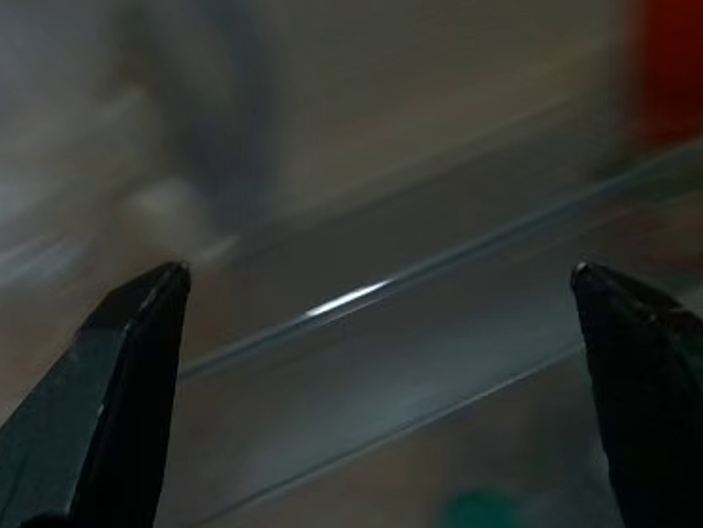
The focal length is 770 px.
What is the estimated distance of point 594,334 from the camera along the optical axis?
0.343 ft

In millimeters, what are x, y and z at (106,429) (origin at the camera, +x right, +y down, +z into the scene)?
(-24, 16, 75)

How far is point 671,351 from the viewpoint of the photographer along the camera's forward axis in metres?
0.082

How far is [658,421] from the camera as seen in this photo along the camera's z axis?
0.084 meters

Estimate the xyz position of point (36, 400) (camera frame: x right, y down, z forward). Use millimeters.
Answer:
(-32, 14, 77)

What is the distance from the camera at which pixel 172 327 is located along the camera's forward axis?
0.101 meters

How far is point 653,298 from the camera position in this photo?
0.307ft

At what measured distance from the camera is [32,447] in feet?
0.236

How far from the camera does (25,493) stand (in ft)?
0.223

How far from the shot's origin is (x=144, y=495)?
86 mm

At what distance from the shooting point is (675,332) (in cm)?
8.5
